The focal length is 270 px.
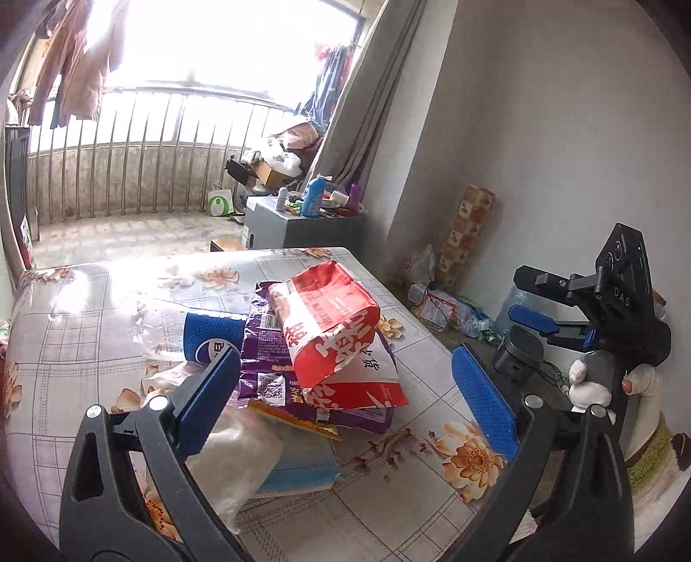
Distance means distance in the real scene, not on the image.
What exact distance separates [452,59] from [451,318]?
1549 millimetres

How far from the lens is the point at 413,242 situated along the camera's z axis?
1.677 m

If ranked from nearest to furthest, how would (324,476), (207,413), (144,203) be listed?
(207,413) → (324,476) → (144,203)

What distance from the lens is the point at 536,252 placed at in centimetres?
136.5

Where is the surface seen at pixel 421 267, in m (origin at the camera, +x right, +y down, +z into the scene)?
(0.466, -0.049, 1.642)

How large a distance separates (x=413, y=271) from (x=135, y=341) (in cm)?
155.6

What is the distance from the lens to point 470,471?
211mm

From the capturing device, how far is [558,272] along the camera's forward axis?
126.8 centimetres

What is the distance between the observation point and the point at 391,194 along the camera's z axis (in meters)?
1.451

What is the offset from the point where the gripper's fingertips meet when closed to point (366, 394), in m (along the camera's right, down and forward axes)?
(0.016, 0.072, 0.089)

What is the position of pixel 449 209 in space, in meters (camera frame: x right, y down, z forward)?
(0.710, -0.460, 1.733)

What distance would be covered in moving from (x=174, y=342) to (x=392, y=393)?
0.258m

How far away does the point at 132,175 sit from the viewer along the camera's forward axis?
1.473 m

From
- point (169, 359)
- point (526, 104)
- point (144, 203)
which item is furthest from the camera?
point (144, 203)

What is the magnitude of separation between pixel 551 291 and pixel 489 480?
228mm

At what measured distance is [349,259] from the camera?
64.3 centimetres

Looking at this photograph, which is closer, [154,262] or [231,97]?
[154,262]

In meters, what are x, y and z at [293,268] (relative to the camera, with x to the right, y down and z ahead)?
(-0.108, -0.013, 0.514)

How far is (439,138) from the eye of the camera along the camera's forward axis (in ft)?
4.414

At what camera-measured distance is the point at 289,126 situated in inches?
61.30

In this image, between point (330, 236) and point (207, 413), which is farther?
point (330, 236)

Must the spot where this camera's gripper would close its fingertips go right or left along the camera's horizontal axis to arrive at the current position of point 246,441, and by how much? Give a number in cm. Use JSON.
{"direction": "left", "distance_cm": 7.4}

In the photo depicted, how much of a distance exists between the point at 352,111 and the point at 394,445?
1.551 meters

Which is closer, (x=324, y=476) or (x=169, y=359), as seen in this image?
(x=324, y=476)

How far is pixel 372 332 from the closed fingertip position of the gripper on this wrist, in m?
0.083

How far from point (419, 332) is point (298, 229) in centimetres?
80.8

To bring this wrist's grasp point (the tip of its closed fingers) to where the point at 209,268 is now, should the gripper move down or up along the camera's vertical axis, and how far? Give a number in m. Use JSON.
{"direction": "up", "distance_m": 0.046}
